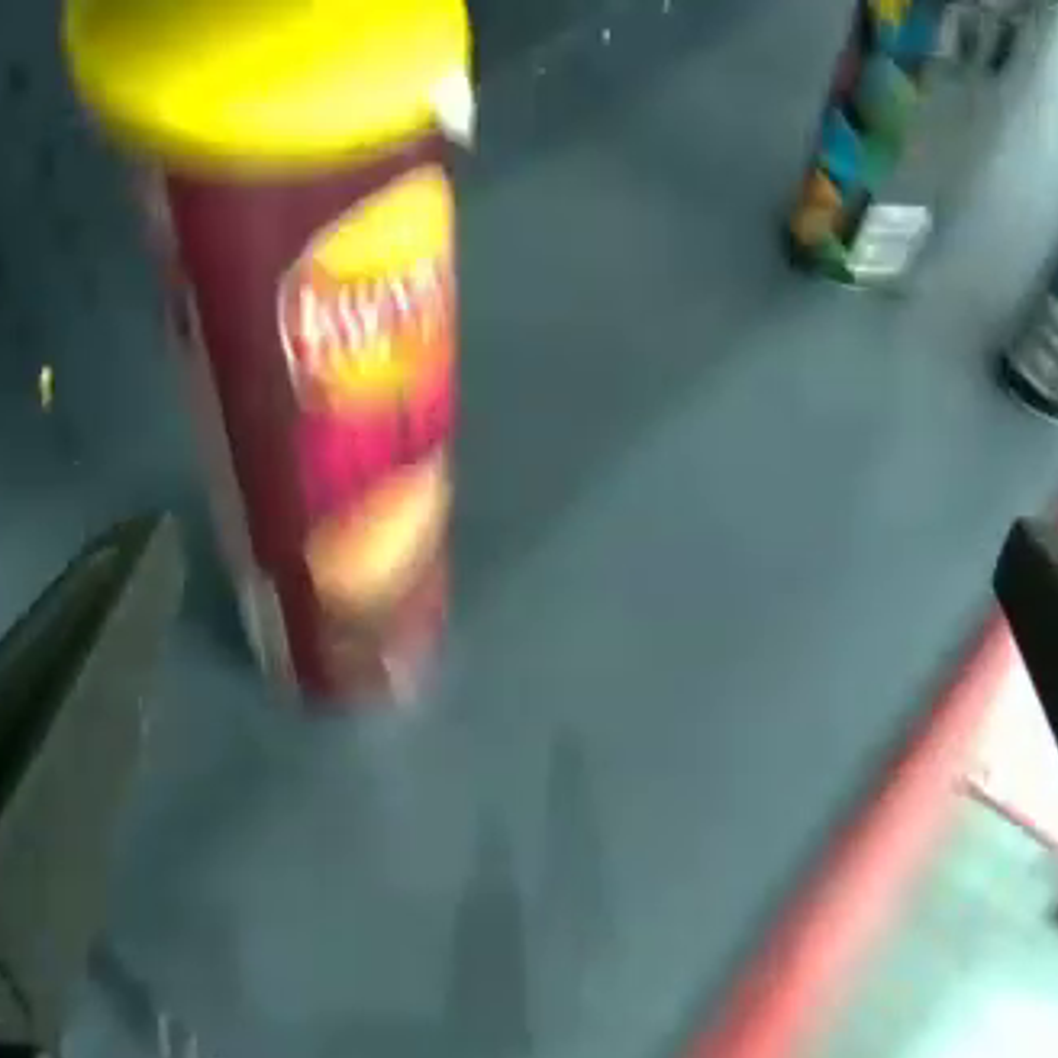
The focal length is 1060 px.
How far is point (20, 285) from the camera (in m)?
0.34
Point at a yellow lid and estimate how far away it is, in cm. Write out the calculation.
Position in the image: (230, 82)
Edge pixels: (79, 85), (437, 85)
Size in pixels = 437 - 79 = 358 px
Real size ~ 6.2 cm
Depth = focal length * real size / size in pixels = 1060 * 6.2 / 358 = 18.4 cm
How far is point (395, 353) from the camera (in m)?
0.23
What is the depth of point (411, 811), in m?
0.32
